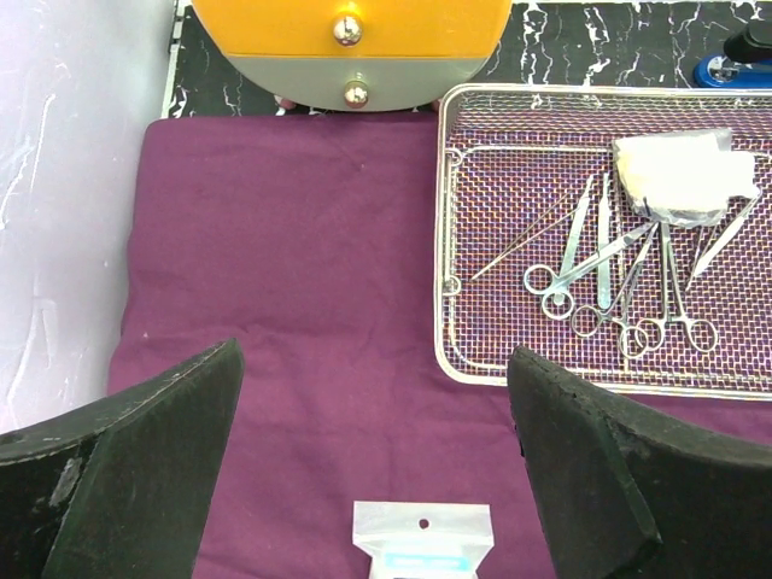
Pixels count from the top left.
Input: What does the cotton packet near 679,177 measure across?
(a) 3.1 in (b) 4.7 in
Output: b
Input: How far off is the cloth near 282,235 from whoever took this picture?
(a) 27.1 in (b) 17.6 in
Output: b
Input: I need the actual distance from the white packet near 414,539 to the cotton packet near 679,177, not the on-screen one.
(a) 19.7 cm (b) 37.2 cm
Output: b
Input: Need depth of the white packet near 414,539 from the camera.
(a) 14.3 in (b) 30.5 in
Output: a
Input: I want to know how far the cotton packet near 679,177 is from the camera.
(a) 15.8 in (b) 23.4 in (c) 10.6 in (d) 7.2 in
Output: a
